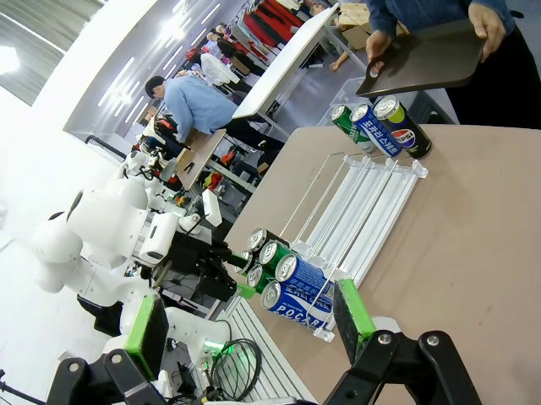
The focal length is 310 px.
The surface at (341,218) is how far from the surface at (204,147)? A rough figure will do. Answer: 210 cm.
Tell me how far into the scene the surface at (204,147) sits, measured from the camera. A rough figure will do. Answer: 257 cm.
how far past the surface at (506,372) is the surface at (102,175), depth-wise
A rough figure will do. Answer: 287 cm.
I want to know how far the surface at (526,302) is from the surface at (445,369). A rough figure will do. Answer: 36 cm.
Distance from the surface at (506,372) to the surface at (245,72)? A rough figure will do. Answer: 437 cm.
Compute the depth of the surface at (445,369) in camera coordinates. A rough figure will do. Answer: 8 cm.
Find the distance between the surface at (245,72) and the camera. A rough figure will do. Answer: 402 cm.
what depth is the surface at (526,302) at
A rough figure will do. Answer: 29 cm.
